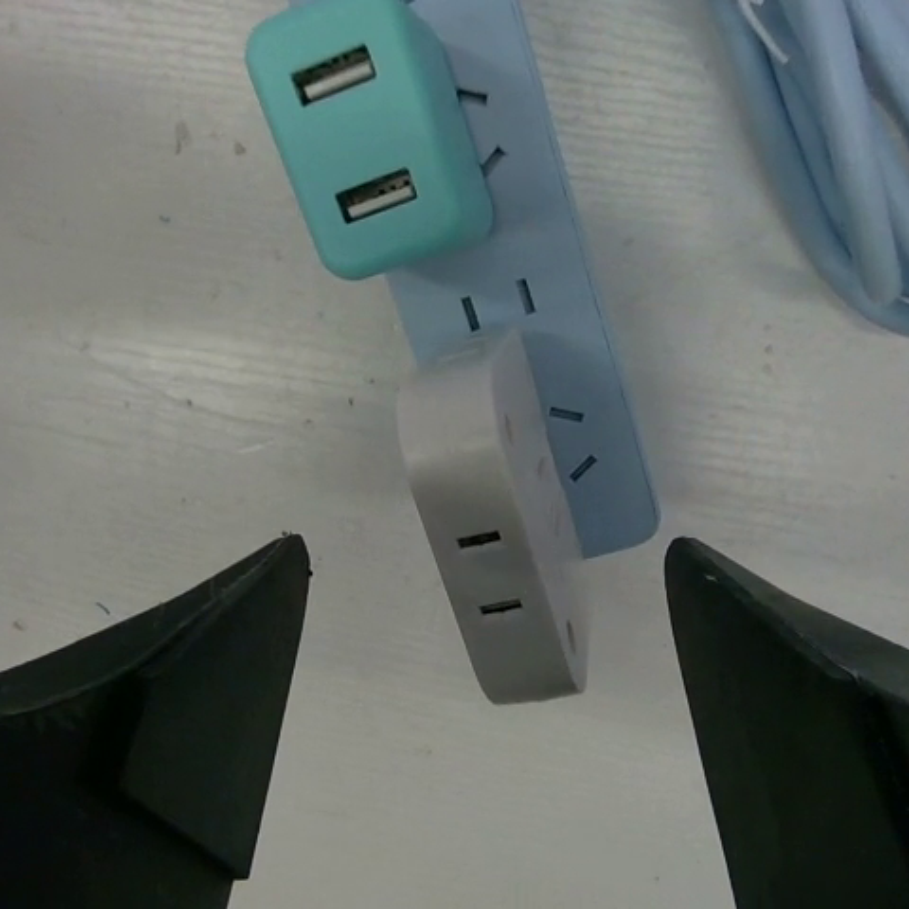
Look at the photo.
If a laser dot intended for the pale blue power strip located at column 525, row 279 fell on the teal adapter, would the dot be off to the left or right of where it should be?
left
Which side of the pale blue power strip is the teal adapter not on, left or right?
right
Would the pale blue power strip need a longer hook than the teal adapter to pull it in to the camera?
yes
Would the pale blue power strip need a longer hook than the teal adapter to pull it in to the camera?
yes
